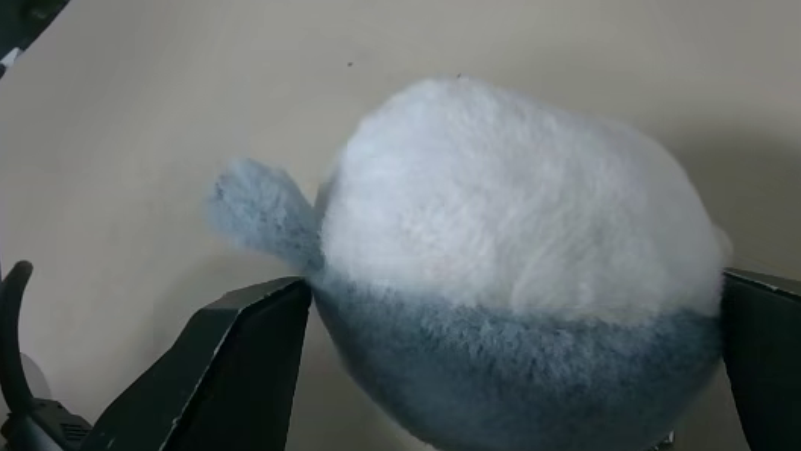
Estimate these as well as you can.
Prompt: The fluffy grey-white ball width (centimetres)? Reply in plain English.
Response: 6.6 cm

